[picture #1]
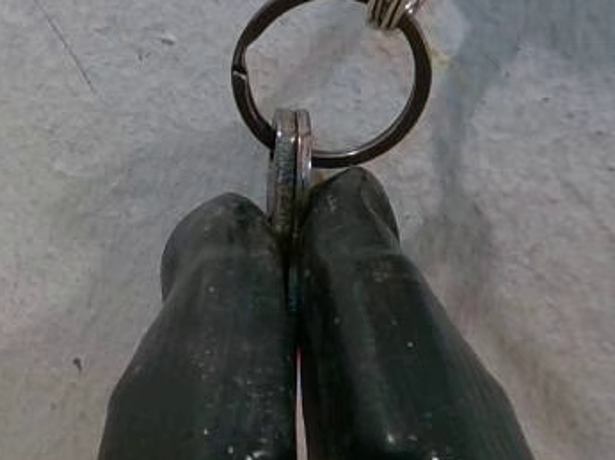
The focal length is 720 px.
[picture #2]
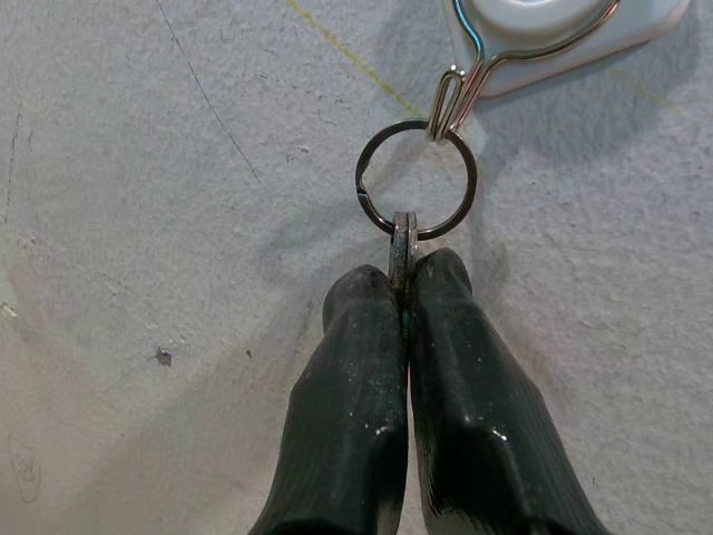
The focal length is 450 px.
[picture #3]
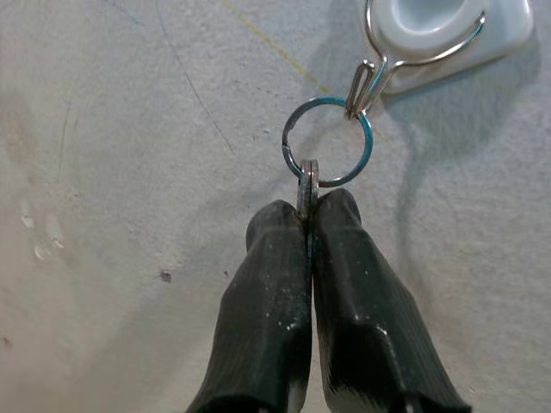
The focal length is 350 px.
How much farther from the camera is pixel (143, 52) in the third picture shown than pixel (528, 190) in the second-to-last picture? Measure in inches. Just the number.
2.4
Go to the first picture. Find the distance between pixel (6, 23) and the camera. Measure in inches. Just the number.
5.2
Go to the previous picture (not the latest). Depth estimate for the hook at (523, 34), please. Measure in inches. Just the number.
3.5
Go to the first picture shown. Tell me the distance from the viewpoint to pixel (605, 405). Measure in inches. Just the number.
4.4
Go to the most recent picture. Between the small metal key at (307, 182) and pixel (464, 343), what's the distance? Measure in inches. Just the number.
3.1
